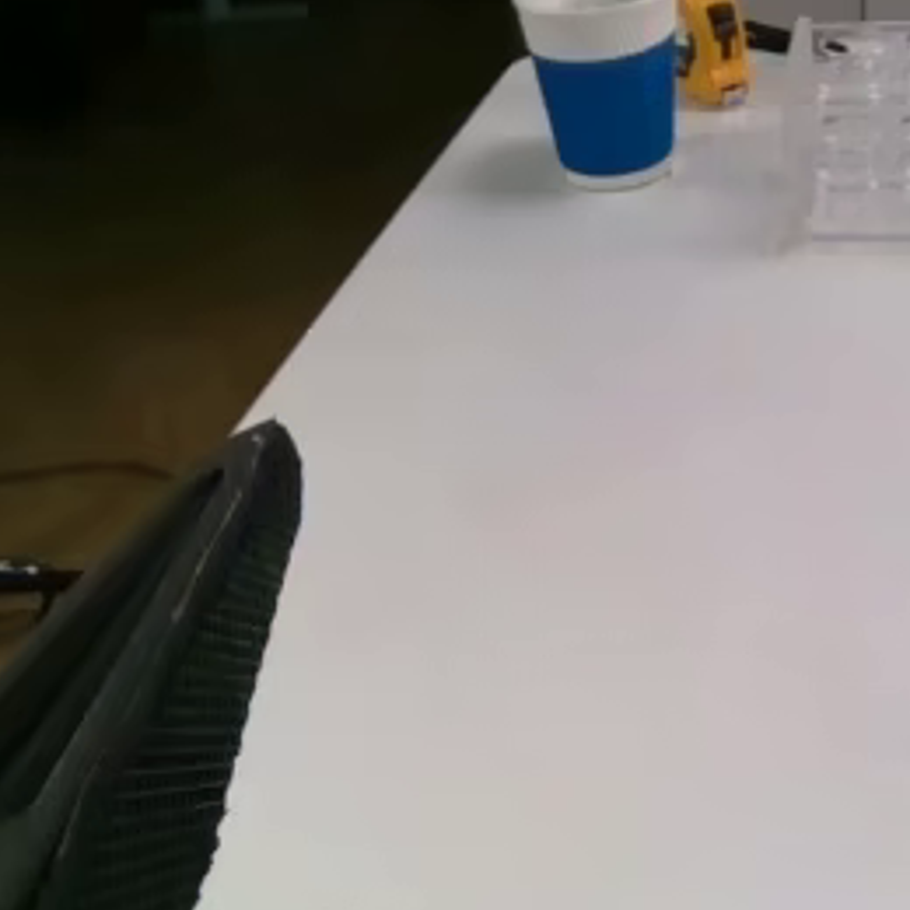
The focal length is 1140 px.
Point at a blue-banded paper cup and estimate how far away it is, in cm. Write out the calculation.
Pixel: (600, 43)
Opposite edges: (537, 75), (673, 75)
Apparent size = 673 − 537 = 136 px
Physical size ≈ 6.4 cm
Distance = focal length × physical size ÷ apparent size = 1140 × 6.4 ÷ 136 = 53.6 cm
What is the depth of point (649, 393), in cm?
42.9
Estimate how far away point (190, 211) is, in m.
2.36
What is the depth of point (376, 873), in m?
0.29
